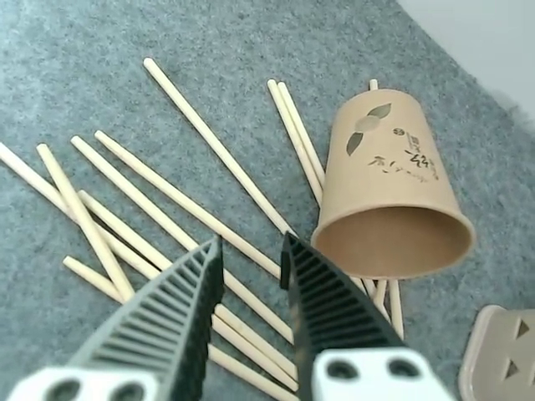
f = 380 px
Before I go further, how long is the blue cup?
not visible
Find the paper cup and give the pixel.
(389, 201)
